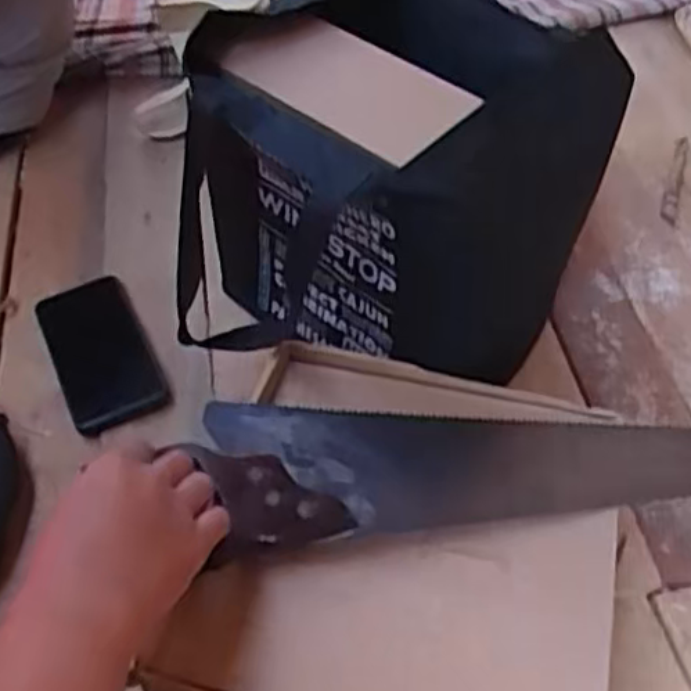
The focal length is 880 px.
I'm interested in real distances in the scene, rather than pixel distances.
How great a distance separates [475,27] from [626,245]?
0.988ft

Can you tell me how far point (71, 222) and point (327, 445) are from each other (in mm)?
478

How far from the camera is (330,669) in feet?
1.664

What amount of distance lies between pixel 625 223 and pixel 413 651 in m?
0.573

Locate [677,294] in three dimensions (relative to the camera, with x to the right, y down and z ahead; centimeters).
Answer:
(32.9, -5.1, 84.7)

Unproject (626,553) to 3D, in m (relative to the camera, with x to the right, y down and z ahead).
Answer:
(0.214, 0.157, 0.668)

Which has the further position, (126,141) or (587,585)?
(126,141)

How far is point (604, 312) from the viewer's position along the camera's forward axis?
2.730 feet

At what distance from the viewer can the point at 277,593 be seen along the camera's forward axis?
53.5 centimetres

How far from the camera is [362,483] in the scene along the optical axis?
1.904 ft

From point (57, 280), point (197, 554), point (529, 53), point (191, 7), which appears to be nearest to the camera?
point (197, 554)

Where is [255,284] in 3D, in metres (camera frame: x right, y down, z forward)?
(-0.082, -0.057, 0.812)

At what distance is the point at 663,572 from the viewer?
26.02 inches

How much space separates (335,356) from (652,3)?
83.7 cm

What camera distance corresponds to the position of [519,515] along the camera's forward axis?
57.5cm

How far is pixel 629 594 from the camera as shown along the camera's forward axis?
2.135 feet

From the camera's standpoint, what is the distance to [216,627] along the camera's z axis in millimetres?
516

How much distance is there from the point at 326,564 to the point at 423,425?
0.119m

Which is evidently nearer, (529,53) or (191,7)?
(529,53)

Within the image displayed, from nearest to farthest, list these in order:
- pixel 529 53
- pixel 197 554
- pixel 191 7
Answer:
pixel 197 554
pixel 529 53
pixel 191 7

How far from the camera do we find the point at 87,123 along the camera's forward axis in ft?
3.377

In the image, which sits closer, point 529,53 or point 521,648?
point 521,648

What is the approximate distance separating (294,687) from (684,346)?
48.4 cm
